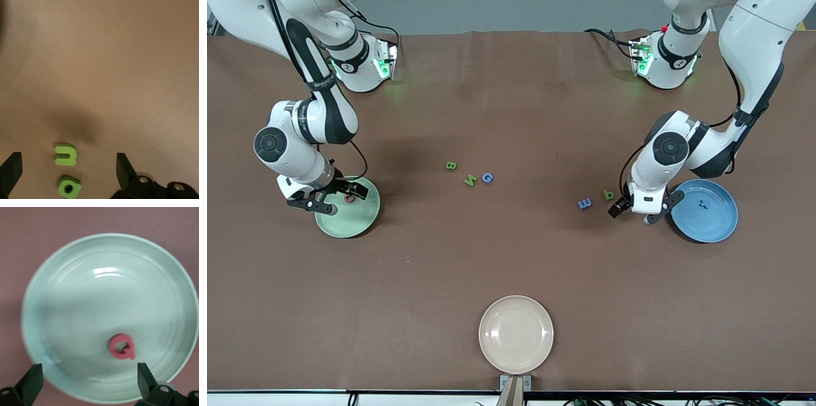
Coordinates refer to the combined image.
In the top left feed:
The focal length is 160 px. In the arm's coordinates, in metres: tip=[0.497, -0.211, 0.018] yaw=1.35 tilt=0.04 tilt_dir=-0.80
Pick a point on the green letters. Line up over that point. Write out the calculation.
Green letters: at (66, 154)
Where the gripper would land: (70, 154)
Error right in the picture ≈ -0.006 m
Error up in the picture ≈ -0.003 m
Picture right, in the arm's axes = (cos(yaw), sin(yaw)) = (cos(1.35), sin(1.35)) = (0.219, 0.976)
Picture up, in the arm's axes = (-sin(yaw), cos(yaw)) = (-0.976, 0.219)
Move = error right * picture right + error up * picture up = -0.006 * (0.219, 0.976) + (-0.003) * (-0.976, 0.219) = (0.002, -0.007) m
Target = tip + move = (0.497, -0.211) + (0.002, -0.007) = (0.499, -0.218) m
Distance to move = sqrt(0.002^2 + (-0.007)^2) = 0.007 m
Lined up before the move (within 0.02 m)? 0.007 < 0.02, so yes
